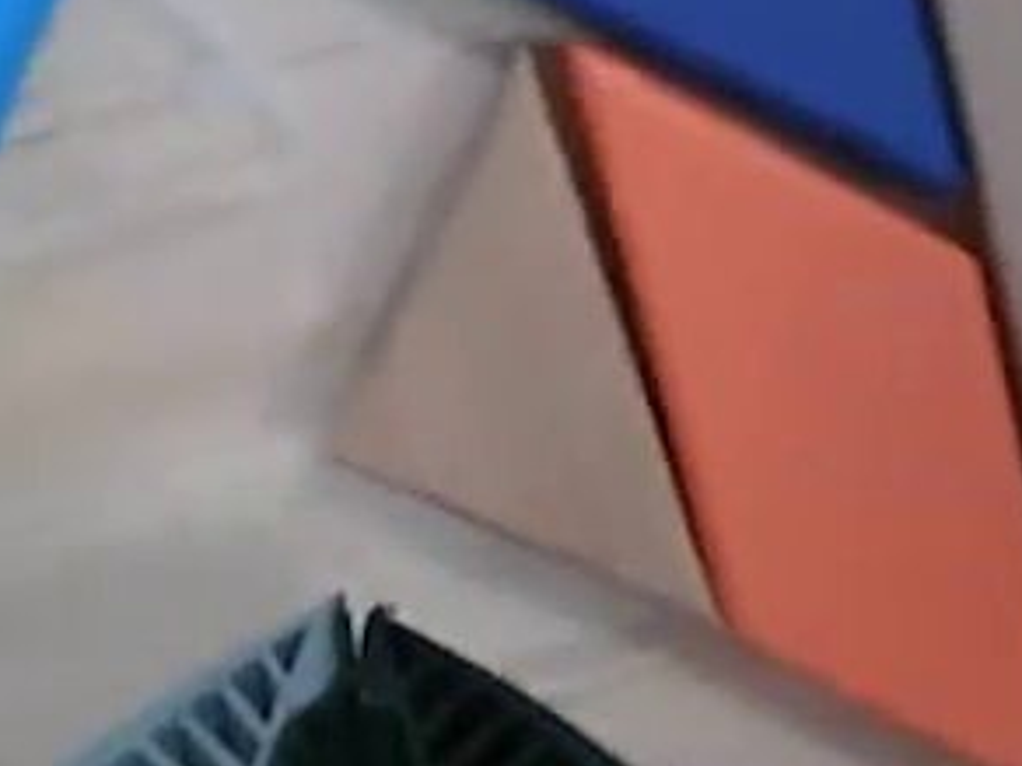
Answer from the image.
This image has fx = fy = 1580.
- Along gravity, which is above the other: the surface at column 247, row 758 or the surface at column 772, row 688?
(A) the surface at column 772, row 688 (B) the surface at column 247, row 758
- (B)
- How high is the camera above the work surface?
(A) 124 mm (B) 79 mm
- (A)
